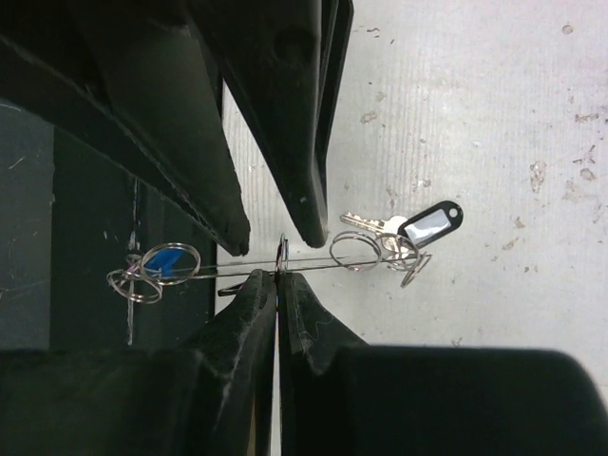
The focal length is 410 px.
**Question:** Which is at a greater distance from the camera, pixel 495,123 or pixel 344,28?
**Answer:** pixel 495,123

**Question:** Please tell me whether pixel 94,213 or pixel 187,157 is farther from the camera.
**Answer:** pixel 94,213

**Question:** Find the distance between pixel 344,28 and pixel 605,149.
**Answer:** 251 millimetres

